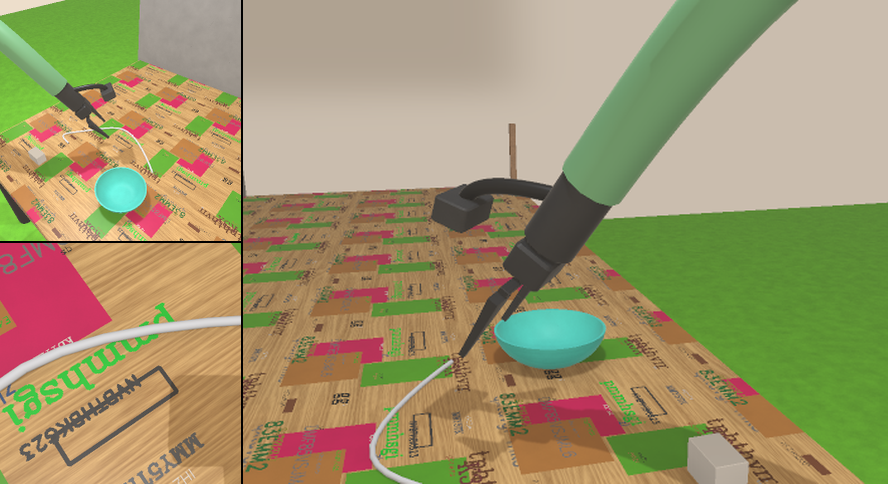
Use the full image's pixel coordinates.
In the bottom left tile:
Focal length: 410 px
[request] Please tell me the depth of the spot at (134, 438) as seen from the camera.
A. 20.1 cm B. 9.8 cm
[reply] A.
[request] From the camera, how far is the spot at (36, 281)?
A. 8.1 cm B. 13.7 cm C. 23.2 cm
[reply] C.
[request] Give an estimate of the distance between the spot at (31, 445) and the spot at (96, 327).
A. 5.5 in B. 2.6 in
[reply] B.
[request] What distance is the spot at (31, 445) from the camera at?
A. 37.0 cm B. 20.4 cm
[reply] B.
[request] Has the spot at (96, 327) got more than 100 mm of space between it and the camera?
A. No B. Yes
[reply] B.
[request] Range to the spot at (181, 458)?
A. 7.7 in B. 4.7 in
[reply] A.
